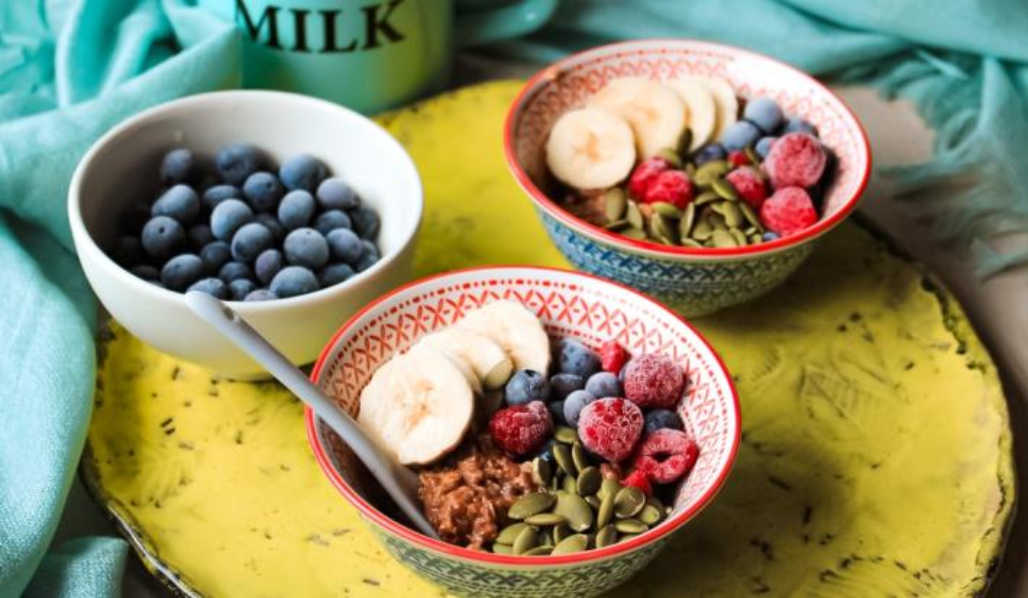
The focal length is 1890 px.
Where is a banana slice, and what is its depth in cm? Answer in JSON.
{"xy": [417, 407], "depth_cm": 55.9}
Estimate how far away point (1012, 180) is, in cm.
72.6
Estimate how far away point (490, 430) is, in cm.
56.0
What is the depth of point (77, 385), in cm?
59.4
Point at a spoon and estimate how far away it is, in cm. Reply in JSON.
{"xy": [316, 401], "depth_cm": 53.1}
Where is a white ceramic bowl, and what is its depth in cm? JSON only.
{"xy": [280, 138], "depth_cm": 65.3}
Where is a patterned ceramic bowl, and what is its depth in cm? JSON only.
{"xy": [678, 262], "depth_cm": 61.0}
